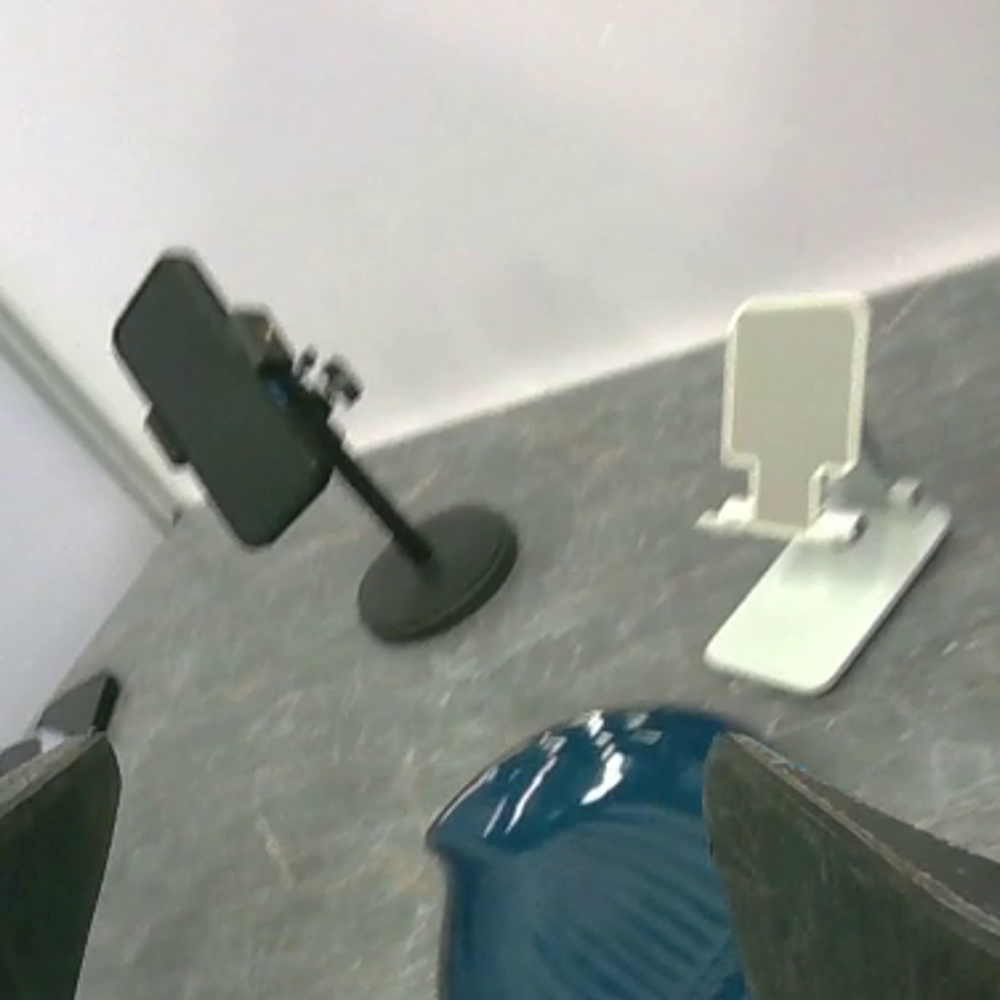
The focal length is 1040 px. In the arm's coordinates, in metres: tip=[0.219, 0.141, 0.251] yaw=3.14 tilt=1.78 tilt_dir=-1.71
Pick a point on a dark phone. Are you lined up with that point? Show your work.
Dark phone: pixel (222, 421)
Going straight down, the gripper lands: below the image
Gap right in the image ≈ -0.149 m
Gap up in the image ≈ 0.385 m
Image right, in the arm's axes = (cos(yaw), sin(yaw)) = (cos(3.14), sin(3.14)) = (-1.000, 0.002)
Image up, in the arm's axes = (-sin(yaw), cos(yaw)) = (-0.002, -1.000)
Move = gap right * image right + gap up * image up = -0.149 * (-1.000, 0.002) + 0.385 * (-0.002, -1.000) = (0.148, -0.385) m
Target = tip + move = (0.219, 0.141) + (0.148, -0.385) = (0.367, -0.244) m
Distance to move = sqrt(0.148^2 + (-0.385)^2) = 0.412 m
Lined up (within 0.02 m)? 0.412 >= 0.02, so no
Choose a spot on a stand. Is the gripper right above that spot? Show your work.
Stand: pixel (860, 527)
Going straight down, the gripper lands: below the image
Gap right in the image ≈ 0.094 m
Gap up in the image ≈ 0.244 m
Image right, in the arm's axes = (cos(yaw), sin(yaw)) = (cos(3.14), sin(3.14)) = (-1.000, 0.002)
Image up, in the arm's axes = (-sin(yaw), cos(yaw)) = (-0.002, -1.000)
Move = gap right * image right + gap up * image up = 0.094 * (-1.000, 0.002) + 0.244 * (-0.002, -1.000) = (-0.094, -0.244) m
Target = tip + move = (0.219, 0.141) + (-0.094, -0.244) = (0.125, -0.103) m
Distance to move = sqrt((-0.094)^2 + (-0.244)^2) = 0.261 m
Lined up (within 0.02 m)? 0.261 >= 0.02, so no
